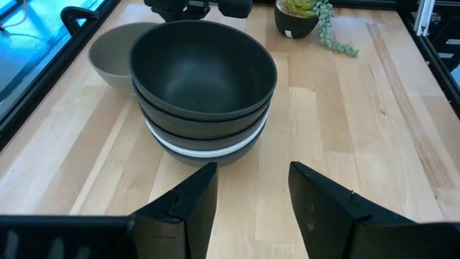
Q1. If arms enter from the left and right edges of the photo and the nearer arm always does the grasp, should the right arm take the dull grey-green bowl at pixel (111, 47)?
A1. No

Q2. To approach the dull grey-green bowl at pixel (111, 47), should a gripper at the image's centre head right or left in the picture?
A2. Left

